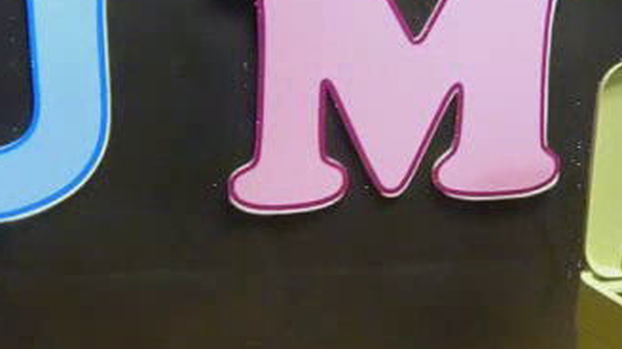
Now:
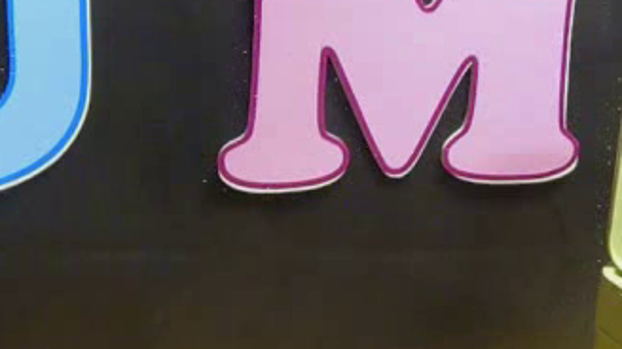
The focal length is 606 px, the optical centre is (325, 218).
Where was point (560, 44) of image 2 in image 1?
[539, 69]
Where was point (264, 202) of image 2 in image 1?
[270, 222]
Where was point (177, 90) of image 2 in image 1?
[188, 121]
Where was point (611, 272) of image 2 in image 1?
[589, 276]
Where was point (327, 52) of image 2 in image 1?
[325, 83]
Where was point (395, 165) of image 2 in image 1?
[390, 186]
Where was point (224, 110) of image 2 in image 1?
[232, 139]
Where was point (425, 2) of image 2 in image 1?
[414, 35]
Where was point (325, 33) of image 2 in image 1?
[323, 66]
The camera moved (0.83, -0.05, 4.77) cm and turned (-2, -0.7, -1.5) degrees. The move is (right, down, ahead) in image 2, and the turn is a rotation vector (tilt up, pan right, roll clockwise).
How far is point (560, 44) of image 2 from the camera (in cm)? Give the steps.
Match in image 1: (539, 69)
Lens distortion: too large to triangulate
Depth by eye ≈ 53.6 cm
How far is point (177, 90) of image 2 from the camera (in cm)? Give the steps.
Match in image 1: (188, 121)
Lens distortion: too large to triangulate
Depth by eye ≈ 48.7 cm
